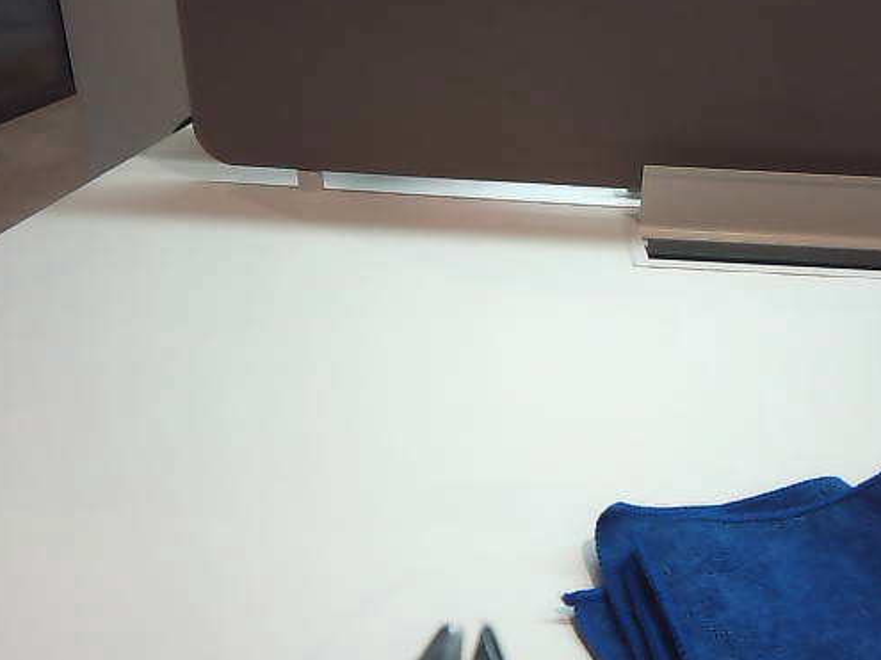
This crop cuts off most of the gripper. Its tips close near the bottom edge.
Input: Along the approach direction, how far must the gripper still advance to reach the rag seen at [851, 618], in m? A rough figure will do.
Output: 0.15
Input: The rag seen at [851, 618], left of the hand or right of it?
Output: right
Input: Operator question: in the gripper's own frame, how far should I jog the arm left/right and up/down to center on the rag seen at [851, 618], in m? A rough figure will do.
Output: right: 0.12 / down: 0.16
